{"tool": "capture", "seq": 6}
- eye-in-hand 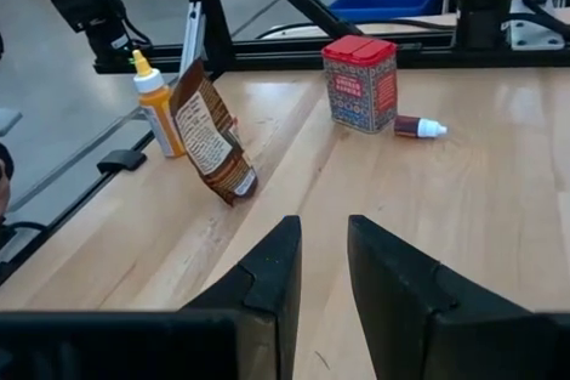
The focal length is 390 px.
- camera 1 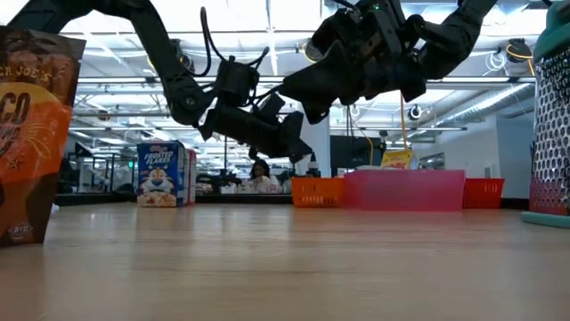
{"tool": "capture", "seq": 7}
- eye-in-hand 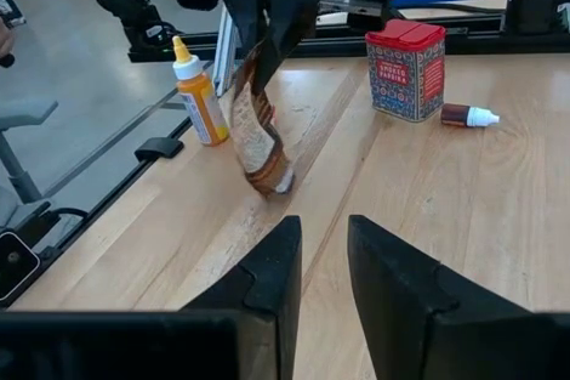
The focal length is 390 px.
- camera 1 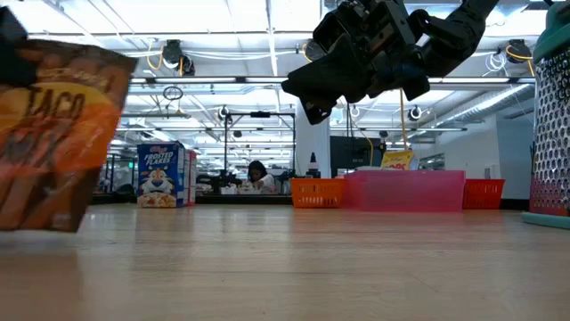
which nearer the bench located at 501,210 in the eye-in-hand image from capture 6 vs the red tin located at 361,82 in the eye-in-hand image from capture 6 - The bench.
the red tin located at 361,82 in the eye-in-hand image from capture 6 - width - 6.9 cm.
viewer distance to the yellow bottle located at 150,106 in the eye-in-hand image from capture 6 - 40.5 cm.
